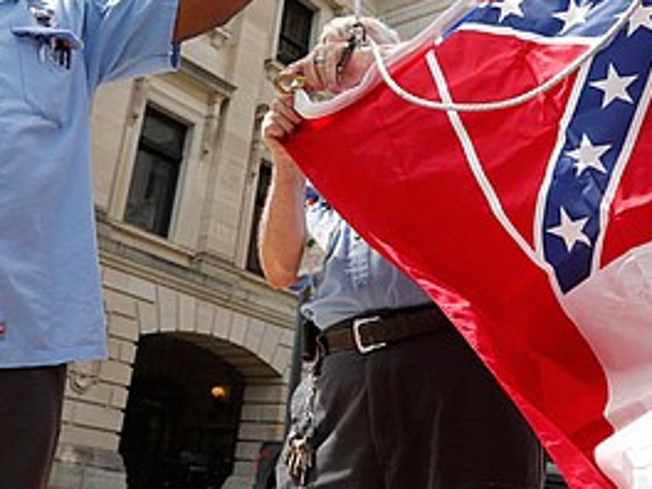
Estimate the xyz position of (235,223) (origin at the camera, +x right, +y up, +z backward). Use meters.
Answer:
(-1.70, 0.43, -16.71)

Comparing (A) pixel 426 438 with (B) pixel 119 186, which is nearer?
(A) pixel 426 438

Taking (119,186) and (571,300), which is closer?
(571,300)

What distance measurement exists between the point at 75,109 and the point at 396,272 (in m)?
0.95

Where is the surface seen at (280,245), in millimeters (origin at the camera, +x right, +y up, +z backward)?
(-141, 3, -2722)

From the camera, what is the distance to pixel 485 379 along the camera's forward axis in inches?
88.3

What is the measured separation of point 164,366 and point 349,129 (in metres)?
18.6

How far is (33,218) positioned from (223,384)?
18675mm

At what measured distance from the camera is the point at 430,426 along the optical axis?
219 centimetres

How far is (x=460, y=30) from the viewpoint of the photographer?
8.63 feet

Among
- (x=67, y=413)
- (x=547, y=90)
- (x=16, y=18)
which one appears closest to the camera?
(x=16, y=18)

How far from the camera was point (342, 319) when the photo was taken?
2500 millimetres

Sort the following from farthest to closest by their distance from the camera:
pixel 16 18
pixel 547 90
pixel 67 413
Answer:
pixel 67 413, pixel 547 90, pixel 16 18

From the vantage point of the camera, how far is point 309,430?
7.94 ft

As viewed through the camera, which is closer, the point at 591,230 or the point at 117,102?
the point at 591,230

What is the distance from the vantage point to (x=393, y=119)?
8.34ft

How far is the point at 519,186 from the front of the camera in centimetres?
228

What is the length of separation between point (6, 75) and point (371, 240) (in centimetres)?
102

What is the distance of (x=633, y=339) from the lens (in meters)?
1.96

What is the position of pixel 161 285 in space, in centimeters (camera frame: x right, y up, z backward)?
(-281, -65, -1532)

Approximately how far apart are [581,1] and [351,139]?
0.76m

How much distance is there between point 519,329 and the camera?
6.93 ft

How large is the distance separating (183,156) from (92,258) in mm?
14876
